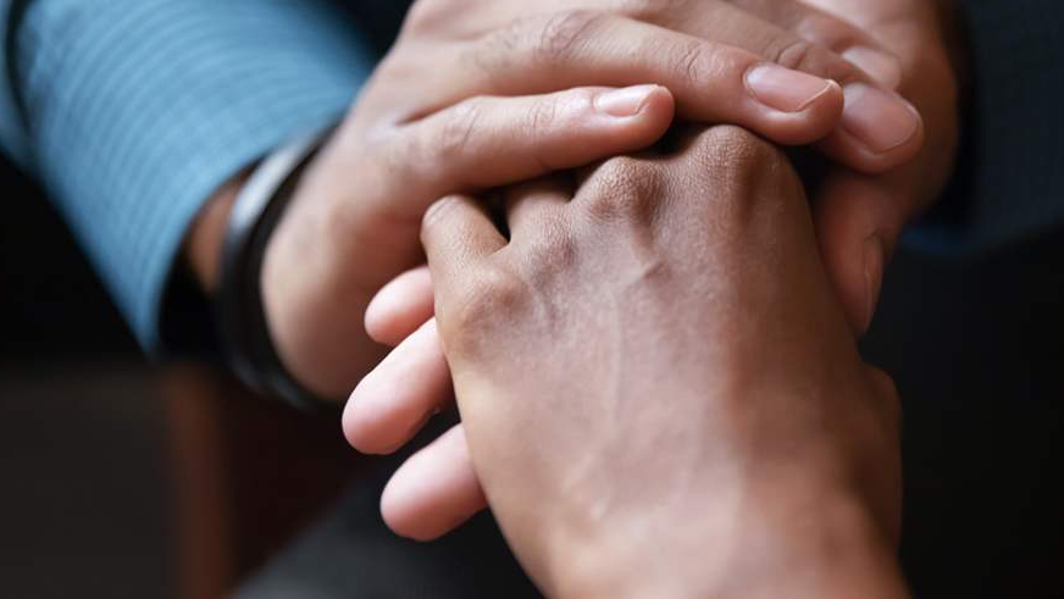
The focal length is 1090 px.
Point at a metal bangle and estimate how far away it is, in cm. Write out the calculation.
Pixel: (245, 275)
Edge pixels: (255, 390), (270, 154)
Size in the image = √((270 − 255)² + (390 − 154)²) = 236 px
Actual size ≈ 5.2 cm
Distance from the camera = focal length × actual size ÷ size in the image = 1090 × 5.2 ÷ 236 = 24.0 cm
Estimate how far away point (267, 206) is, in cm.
23.6
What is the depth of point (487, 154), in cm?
19.1
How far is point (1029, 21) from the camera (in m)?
0.232
